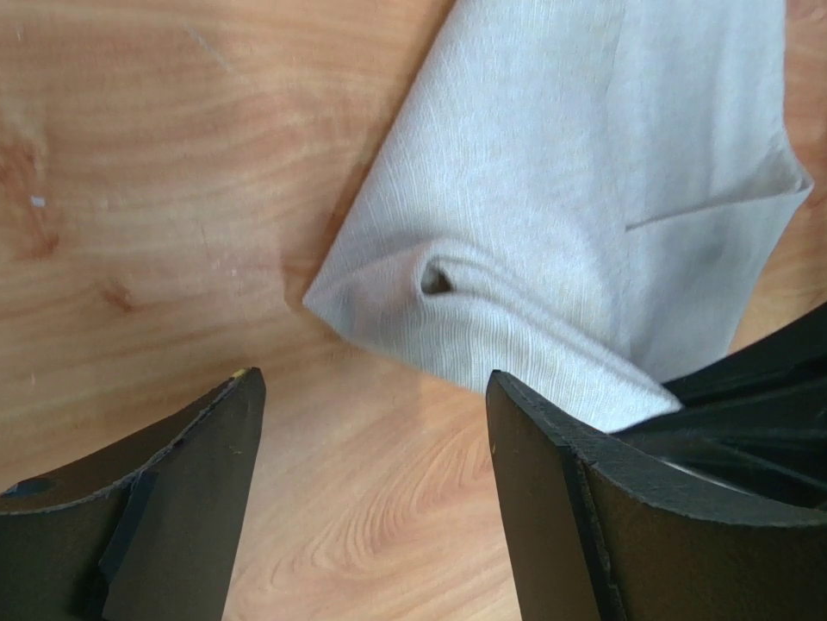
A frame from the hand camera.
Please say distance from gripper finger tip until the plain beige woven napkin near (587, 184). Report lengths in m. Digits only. 0.122
